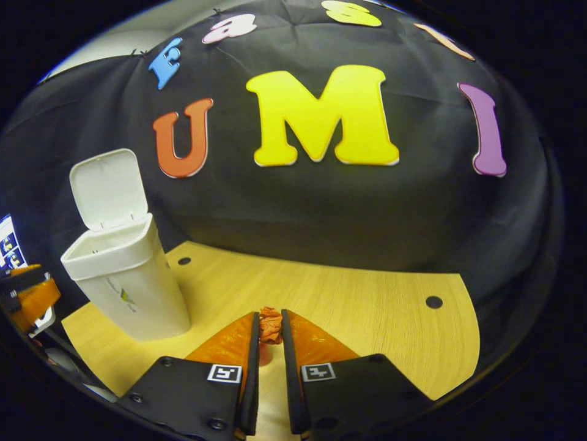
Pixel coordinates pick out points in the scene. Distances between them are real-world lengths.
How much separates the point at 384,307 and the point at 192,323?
488mm

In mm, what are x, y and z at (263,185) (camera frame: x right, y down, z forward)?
(-81, -109, 520)

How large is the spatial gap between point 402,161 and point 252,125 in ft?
1.264

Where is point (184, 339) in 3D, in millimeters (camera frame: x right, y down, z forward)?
(-243, 312, 322)

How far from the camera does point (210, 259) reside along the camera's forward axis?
2.173ft

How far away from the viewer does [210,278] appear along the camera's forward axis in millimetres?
555

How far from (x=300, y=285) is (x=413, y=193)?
1.340 ft

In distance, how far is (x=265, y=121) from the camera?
1.446ft

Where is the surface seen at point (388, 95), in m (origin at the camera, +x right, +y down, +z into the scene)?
(0.231, -0.326, 0.324)

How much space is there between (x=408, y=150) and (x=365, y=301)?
43.2cm

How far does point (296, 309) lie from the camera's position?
443mm

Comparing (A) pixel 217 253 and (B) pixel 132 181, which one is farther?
(A) pixel 217 253

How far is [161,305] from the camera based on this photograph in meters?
0.276

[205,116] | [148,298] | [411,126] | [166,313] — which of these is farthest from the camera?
[205,116]

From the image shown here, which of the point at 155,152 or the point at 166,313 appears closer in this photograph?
the point at 166,313

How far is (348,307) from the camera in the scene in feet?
1.444

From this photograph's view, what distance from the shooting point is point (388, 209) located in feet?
1.466

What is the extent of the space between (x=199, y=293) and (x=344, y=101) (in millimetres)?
688

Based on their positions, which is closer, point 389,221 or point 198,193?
point 389,221

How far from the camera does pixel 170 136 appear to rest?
1.803ft

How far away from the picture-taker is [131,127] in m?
0.601

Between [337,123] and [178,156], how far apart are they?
1.743 ft

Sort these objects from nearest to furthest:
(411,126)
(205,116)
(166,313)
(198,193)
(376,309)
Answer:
(166,313)
(411,126)
(376,309)
(205,116)
(198,193)
